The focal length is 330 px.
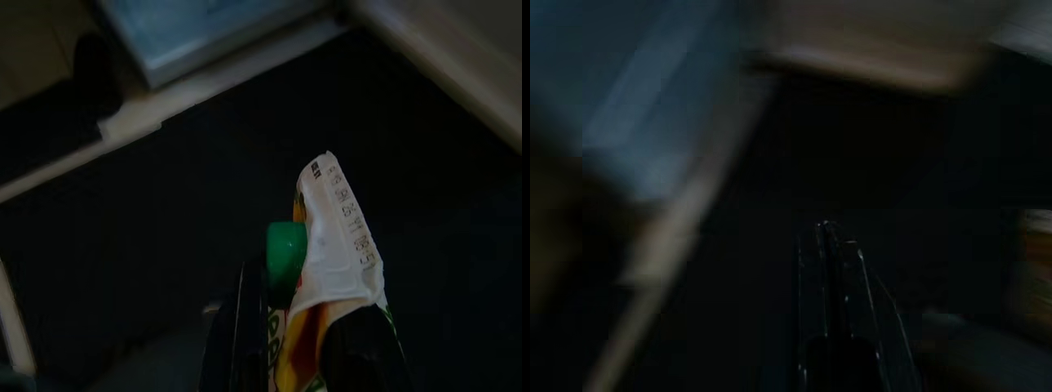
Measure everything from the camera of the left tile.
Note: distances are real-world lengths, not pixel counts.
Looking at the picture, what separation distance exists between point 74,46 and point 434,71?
2.728 feet

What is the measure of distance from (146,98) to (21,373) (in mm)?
592

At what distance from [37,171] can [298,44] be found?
2.090ft

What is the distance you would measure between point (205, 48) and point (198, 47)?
16 millimetres

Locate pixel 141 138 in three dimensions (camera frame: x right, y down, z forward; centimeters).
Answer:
(-25.9, -11.5, 72.1)

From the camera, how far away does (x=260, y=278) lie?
0.279 feet

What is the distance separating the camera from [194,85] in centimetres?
73.0

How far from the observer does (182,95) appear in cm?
73.1

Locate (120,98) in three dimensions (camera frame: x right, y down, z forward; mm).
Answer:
(-318, -210, 748)

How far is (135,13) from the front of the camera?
21.84 inches

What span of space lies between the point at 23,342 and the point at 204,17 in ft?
2.307

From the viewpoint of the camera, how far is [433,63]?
688 millimetres

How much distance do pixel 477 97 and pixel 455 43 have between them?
0.120 meters

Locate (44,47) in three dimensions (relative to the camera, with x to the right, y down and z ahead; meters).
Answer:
(-0.532, -0.352, 0.814)

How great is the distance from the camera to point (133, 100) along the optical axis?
746 mm

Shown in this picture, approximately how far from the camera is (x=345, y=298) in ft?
0.226

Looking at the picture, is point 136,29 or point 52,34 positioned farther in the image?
point 52,34

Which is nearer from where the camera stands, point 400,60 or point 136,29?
point 136,29

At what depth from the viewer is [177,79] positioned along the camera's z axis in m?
0.714

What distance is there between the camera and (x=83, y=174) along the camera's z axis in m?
0.709

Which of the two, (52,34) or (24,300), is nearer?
(24,300)
